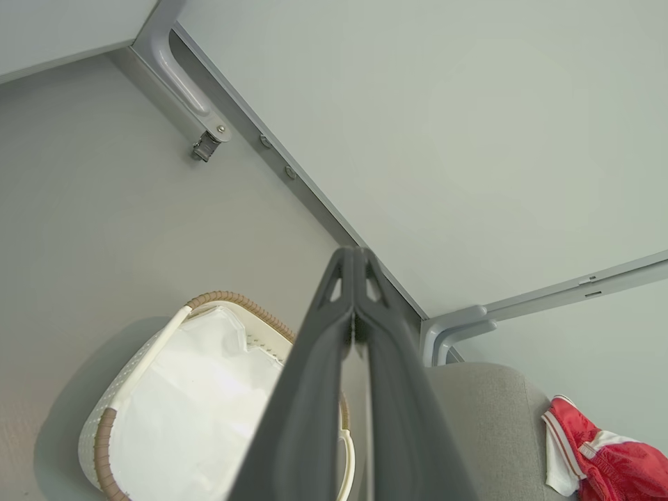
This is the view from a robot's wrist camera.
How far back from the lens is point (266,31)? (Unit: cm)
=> Its depth is about 58.8 cm.
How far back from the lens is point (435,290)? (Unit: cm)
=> Its depth is about 89.6 cm.
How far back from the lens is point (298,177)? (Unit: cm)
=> Its depth is about 85.4 cm.
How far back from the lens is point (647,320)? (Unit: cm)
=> Its depth is about 78.9 cm.
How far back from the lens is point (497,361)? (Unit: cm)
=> Its depth is about 102.1 cm.
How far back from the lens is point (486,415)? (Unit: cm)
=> Its depth is about 59.5 cm.
